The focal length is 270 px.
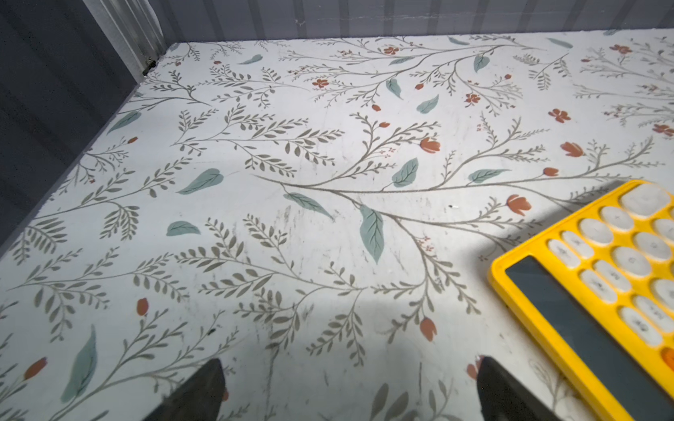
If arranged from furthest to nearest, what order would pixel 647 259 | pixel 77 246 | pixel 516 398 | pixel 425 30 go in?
pixel 425 30 → pixel 77 246 → pixel 647 259 → pixel 516 398

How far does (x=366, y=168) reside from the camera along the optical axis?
0.203 metres

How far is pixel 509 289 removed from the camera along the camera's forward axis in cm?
12.4

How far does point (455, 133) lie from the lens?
218 millimetres

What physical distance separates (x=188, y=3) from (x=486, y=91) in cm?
37.3

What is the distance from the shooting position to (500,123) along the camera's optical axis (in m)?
0.221

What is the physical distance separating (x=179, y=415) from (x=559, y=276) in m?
0.162

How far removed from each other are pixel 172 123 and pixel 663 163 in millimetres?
390

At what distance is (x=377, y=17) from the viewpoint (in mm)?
352

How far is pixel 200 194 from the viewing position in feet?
0.658

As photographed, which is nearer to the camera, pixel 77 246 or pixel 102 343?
pixel 102 343

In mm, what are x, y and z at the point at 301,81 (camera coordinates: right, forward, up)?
(-35, 278, 121)

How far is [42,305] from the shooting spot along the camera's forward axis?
160 mm

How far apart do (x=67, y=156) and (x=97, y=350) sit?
0.216 metres

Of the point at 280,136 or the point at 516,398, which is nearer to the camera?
the point at 516,398

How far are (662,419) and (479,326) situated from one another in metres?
0.067

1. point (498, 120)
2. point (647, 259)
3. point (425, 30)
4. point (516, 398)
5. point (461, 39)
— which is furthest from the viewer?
point (425, 30)

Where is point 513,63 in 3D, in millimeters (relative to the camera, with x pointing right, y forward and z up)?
(181, 270, 139)

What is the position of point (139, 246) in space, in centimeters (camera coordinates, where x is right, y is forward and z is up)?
(-12.6, 17.9, -2.2)

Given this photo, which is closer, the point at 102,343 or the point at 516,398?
the point at 516,398

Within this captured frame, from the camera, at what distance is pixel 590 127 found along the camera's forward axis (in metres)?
0.210

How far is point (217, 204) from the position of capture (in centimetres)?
19.4

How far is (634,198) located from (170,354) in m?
0.274
